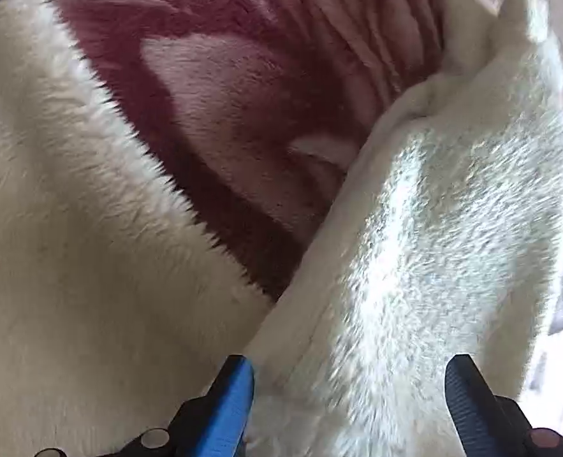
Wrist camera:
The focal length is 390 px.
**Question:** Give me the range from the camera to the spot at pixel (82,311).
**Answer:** 13.1 cm.

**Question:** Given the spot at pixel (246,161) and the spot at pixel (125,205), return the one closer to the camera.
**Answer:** The spot at pixel (125,205).

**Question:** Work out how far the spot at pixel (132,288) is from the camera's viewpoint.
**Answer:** 14.6 cm.

